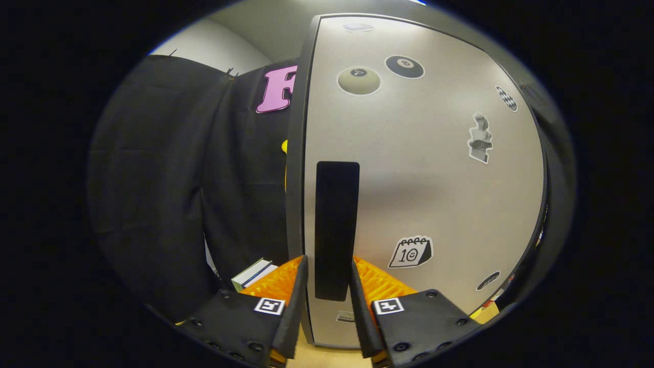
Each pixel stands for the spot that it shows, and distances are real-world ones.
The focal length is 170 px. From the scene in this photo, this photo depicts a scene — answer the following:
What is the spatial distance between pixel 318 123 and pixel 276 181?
20.53 inches

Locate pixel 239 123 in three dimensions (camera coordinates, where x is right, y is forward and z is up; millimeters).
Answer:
(-459, 686, 387)

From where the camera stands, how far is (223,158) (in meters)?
0.693

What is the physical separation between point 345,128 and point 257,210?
2.021 ft

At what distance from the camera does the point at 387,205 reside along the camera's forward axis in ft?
0.453

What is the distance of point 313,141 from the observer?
0.473 ft

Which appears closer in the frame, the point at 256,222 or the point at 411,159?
the point at 411,159

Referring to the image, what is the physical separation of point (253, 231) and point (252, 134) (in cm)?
49.6

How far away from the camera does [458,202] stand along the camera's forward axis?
12.6 centimetres

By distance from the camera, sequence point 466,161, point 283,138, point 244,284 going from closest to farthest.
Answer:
1. point 466,161
2. point 244,284
3. point 283,138

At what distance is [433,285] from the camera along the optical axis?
13.7 cm

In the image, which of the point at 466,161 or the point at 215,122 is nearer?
the point at 466,161

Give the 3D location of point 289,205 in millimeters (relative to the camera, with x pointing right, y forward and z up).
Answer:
(-39, 153, -16)

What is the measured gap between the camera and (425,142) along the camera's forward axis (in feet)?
0.416

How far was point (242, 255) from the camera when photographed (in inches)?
25.70

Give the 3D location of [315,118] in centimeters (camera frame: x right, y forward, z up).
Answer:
(-1.5, 14.2, 7.7)

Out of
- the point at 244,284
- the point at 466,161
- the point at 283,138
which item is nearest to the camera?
the point at 466,161

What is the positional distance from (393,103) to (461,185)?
10.9 centimetres

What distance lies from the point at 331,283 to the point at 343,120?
165mm

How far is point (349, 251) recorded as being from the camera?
0.120 metres

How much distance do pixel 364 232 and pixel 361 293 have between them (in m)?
0.072

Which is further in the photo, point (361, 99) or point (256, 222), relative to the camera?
point (256, 222)

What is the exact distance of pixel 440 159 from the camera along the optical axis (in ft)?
0.412
